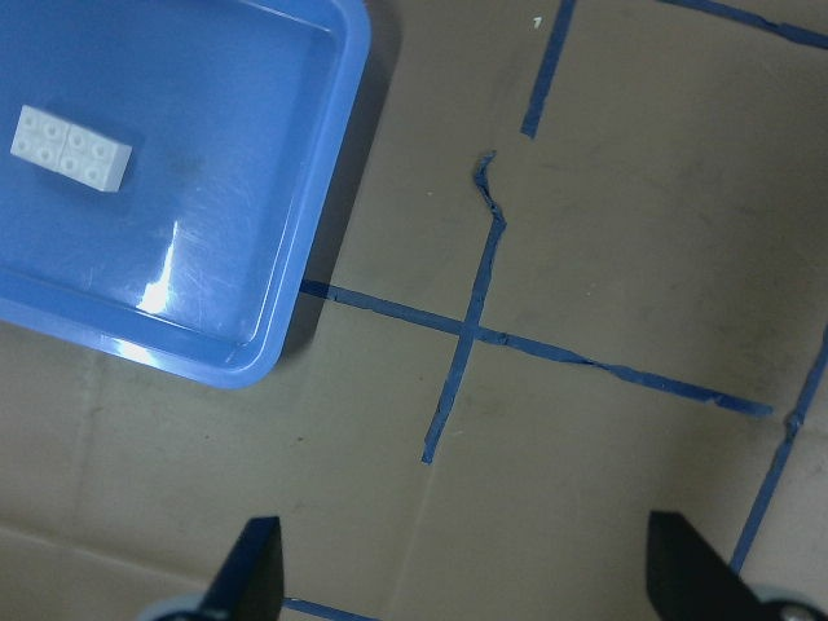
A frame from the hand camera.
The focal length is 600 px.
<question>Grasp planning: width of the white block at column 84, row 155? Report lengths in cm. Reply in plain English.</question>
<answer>Roughly 3.3 centimetres.</answer>
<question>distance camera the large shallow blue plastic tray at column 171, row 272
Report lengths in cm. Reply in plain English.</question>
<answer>Maybe 41.2 centimetres.</answer>
